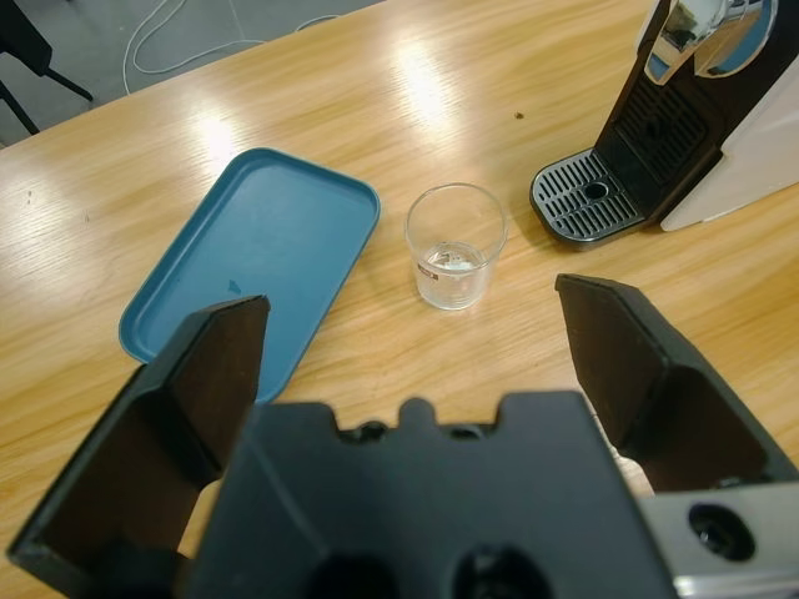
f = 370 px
Prompt: If you read the photo like a line of English text, does the grate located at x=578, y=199 come after or before the middle?
Response: After.

Prompt: Would the grate be right of centre in a horizontally flipped copy of this image?
Response: No.

